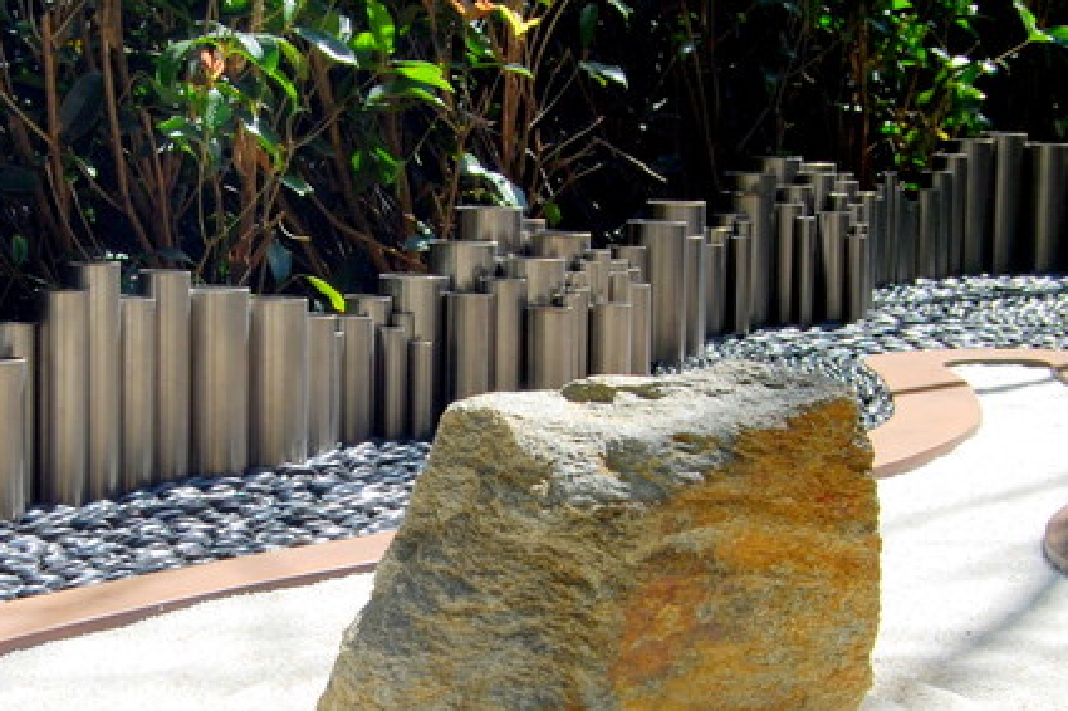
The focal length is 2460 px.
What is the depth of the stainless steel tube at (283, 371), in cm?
553.5
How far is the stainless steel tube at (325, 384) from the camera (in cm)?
566.8
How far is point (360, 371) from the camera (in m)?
5.77
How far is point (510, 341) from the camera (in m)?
5.88
